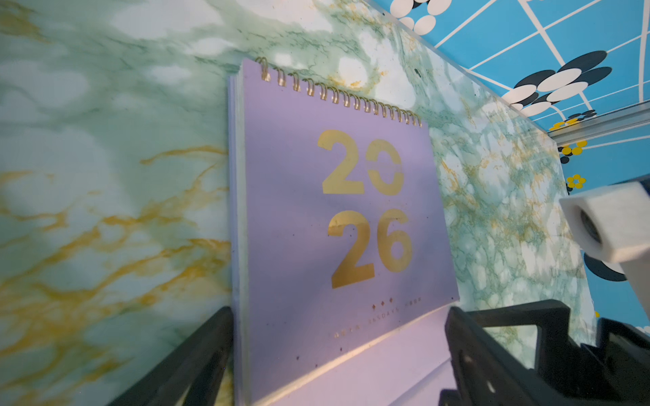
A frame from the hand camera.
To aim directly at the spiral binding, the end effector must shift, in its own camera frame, up.
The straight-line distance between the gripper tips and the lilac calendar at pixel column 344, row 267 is 1.3 inches.
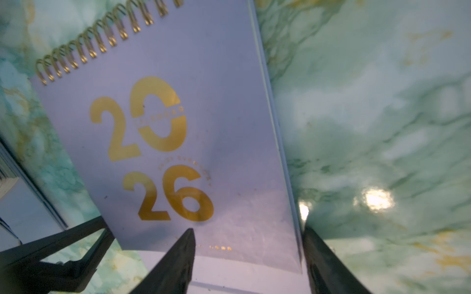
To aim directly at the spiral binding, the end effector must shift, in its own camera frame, up.
